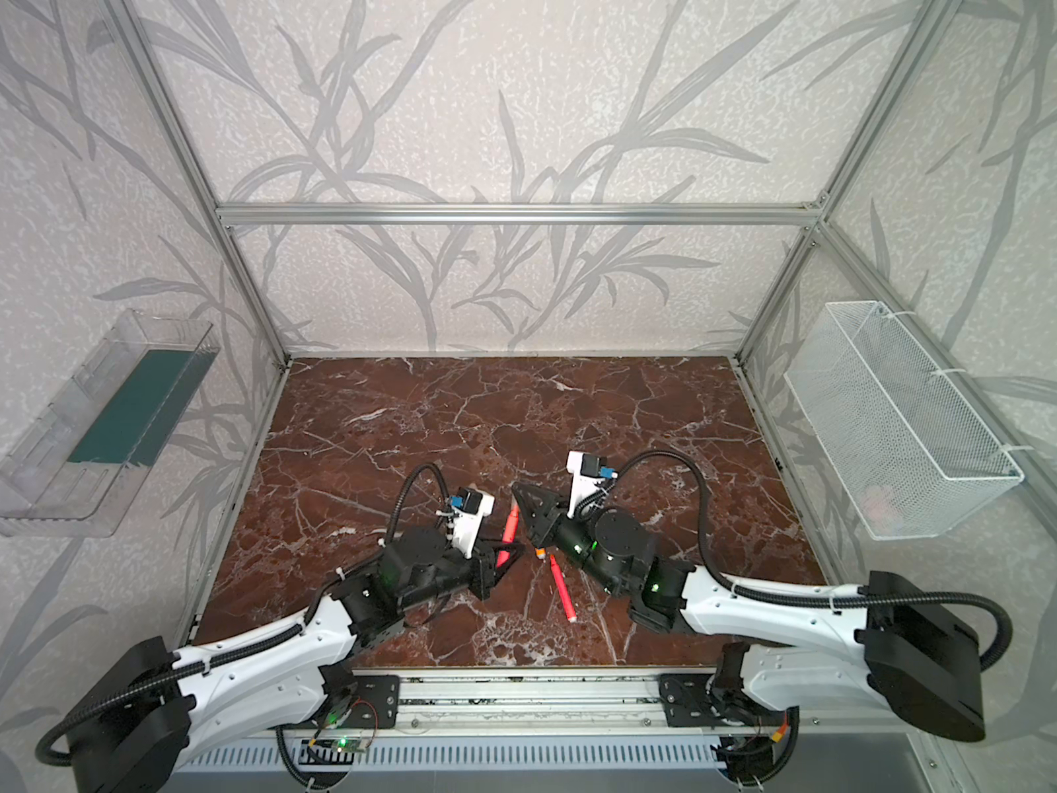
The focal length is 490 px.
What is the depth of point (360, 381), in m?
1.191
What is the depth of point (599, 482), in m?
0.675
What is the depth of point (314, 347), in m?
1.265
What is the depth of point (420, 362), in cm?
122.9
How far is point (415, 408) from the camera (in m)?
1.132
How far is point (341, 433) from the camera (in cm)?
108.9
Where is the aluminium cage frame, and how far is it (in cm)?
(277, 346), 122.6 cm
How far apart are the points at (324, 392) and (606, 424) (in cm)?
66.9
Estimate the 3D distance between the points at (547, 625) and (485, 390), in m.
0.542
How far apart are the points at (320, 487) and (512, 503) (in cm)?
46.4
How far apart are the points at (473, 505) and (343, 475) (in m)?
0.440
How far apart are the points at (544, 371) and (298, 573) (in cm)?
70.0
